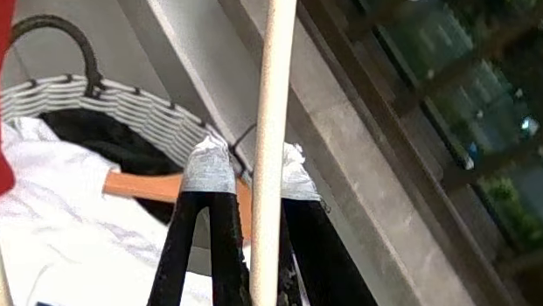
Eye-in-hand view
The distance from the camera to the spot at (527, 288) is 78.0cm.
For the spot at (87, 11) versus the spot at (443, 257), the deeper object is the spot at (87, 11).
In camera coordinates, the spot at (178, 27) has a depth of 101.0cm.
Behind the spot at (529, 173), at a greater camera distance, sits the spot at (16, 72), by 18.4cm.
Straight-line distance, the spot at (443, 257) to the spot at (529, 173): 15.5cm.
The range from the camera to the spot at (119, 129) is 61.1cm.
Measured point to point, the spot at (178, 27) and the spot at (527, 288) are 68.2cm apart.
